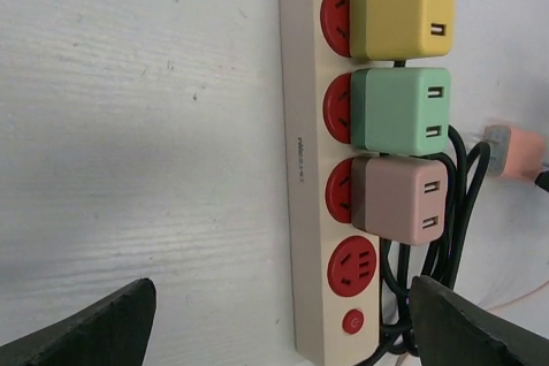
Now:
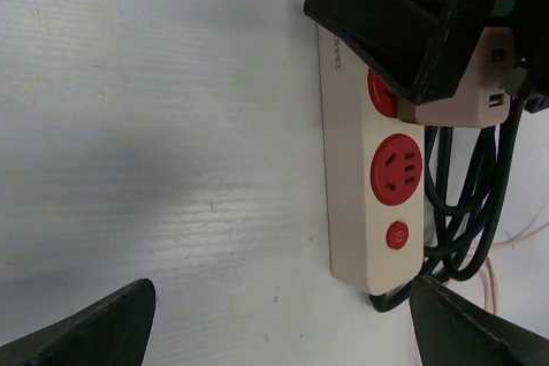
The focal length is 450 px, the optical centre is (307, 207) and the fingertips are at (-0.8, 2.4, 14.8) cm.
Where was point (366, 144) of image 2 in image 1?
[324, 247]
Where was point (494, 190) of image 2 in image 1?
[445, 278]
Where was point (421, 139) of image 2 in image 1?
[376, 240]
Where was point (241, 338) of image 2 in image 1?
out of view
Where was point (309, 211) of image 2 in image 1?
[276, 298]
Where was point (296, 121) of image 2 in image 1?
[265, 223]
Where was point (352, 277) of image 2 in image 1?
[314, 356]
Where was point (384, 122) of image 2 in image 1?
[342, 227]
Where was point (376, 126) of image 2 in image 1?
[334, 229]
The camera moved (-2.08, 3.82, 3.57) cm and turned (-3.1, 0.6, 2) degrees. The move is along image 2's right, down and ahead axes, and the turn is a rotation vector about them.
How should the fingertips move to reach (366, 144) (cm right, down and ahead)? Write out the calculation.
Match in image 1: (324, 247)
Lens distortion: small
With the camera's turn undone = (324, 247) rotated by (3.1, -0.6, -2) degrees = (320, 222)
Shift in y = 222 - 144 = 78 px
Pixels from centre = 222 - 207 = 15 px
Depth = (focal length × move down - pixels from centre × move ahead) / shift = (450 × 3.82 - 15 × 3.57) / 78 = (1719 - 53.55) / 78 = 1665.45 / 78 = 21.4 cm
Right of the camera = (x - centre x) × depth / focal length = (366 - 307) × 21.4 / 450 = 2.8 cm
Down from the camera = (y - centre y) × depth / focal length = (144 - 207) × 21.4 / 450 = -3.0 cm
From the fingertips = (right, down, depth) - fingertips = (2.8, -3.0, 21.4) - (-0.8, 2.4, 14.8) = (3.6, -5.4, 6.6) cm
Would the fingertips close on that exact spot? no
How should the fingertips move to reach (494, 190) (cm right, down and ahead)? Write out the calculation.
Match in image 1: (445, 278)
Lens distortion: small
With the camera's turn undone = (445, 278) rotated by (3.1, -0.6, -2) degrees = (441, 248)
Shift in y = 248 - 190 = 58 px
Pixels from centre = 248 - 207 = 41 px
Depth = (focal length × move down - pixels from centre × move ahead) / shift = (450 × 3.82 - 41 × 3.57) / 58 = (1719 - 146.37) / 58 = 1572.63 / 58 = 27.1 cm
Right of the camera = (x - centre x) × depth / focal length = (494 - 307) × 27.1 / 450 = 11.3 cm
Down from the camera = (y - centre y) × depth / focal length = (190 - 207) × 27.1 / 450 = -1.0 cm
From the fingertips = (right, down, depth) - fingertips = (11.3, -1.0, 27.1) - (-0.8, 2.4, 14.8) = (12.1, -3.4, 12.3) cm
Would the fingertips close on that exact spot? no
